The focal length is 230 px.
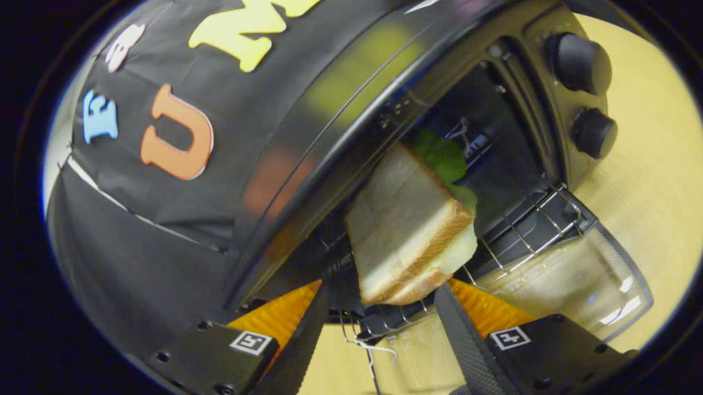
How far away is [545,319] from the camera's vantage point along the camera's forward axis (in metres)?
0.055

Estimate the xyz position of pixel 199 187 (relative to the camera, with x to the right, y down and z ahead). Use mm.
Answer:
(-544, -38, 667)

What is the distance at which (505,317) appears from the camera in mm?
77

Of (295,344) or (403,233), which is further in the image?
(403,233)

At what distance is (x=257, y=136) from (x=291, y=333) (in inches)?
24.34

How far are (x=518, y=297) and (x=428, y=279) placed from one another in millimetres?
94

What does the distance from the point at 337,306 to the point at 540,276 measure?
201 millimetres

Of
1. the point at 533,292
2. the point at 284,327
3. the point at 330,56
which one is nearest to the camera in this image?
the point at 284,327

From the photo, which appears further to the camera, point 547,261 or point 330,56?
point 330,56

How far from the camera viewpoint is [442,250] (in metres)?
0.118

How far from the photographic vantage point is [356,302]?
218mm

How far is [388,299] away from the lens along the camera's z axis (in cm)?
13.8

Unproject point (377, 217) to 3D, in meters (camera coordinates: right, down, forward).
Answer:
(0.018, 0.016, 0.157)

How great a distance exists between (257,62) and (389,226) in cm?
59.3

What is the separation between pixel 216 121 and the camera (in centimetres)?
53.7

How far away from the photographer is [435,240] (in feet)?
0.368

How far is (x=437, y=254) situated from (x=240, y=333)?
115mm

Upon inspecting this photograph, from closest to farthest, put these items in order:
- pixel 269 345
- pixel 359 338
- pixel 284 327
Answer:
pixel 269 345, pixel 284 327, pixel 359 338

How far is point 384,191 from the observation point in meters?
0.160

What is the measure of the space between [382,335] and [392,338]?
0.061 ft

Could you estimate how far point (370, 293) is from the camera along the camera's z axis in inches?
5.41

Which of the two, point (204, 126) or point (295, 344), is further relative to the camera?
point (204, 126)

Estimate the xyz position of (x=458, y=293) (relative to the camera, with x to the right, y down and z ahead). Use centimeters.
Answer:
(6.3, 6.8, 11.4)
